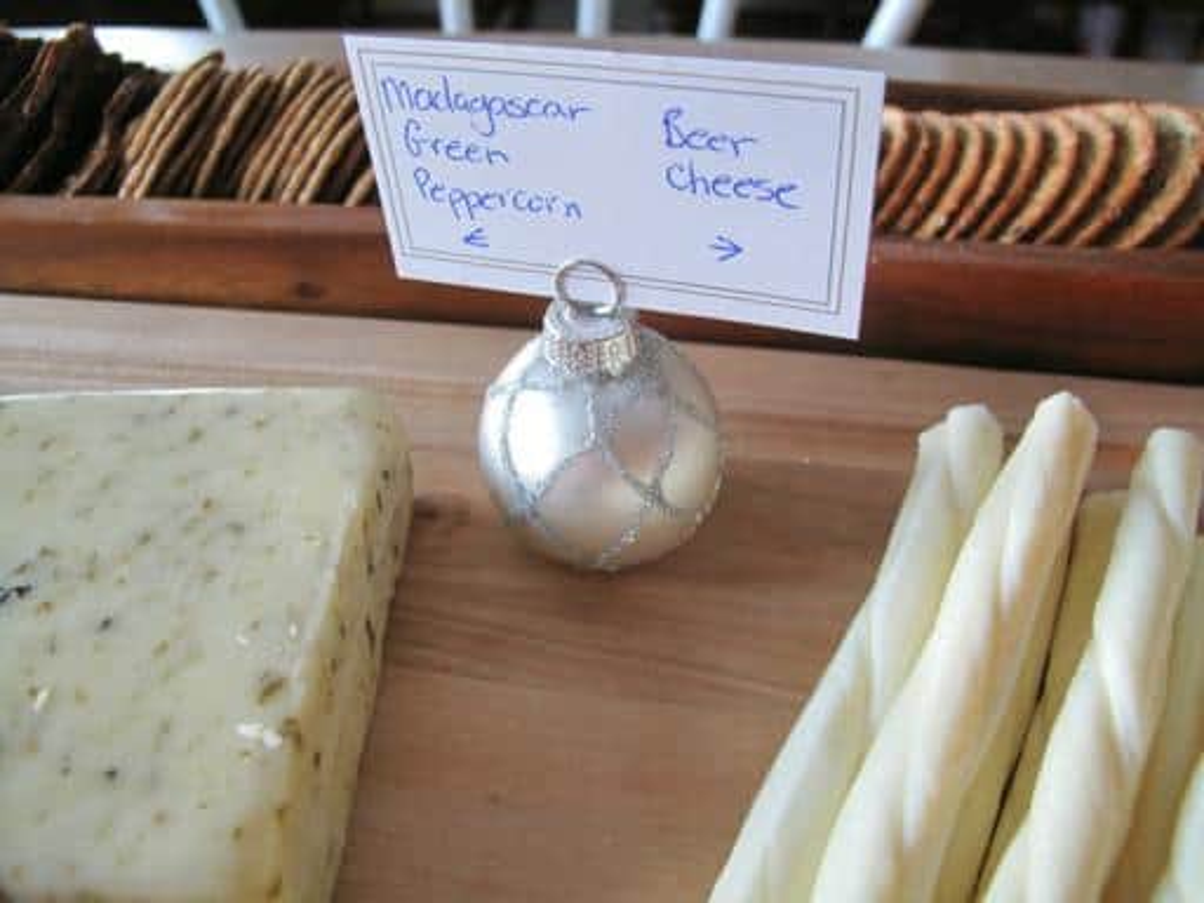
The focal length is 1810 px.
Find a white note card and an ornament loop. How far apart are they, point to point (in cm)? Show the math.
White note card: at (629, 172), depth ≈ 27.1 cm
Ornament loop: at (589, 304), depth ≈ 28.5 cm
Difference in the image plane ≈ 2.0 cm
Depth difference = 28.5 − 27.1 = 1.4 cm
Distance = √(difference in the image plane² + depth difference²) = √(2.0² + 1.4²) = 2.4 cm
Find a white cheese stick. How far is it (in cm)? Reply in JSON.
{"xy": [1061, 652], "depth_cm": 27.6}
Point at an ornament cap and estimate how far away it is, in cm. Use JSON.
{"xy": [589, 325], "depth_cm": 28.3}
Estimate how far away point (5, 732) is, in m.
0.256
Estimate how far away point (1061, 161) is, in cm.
34.6
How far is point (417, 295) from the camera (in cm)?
36.1
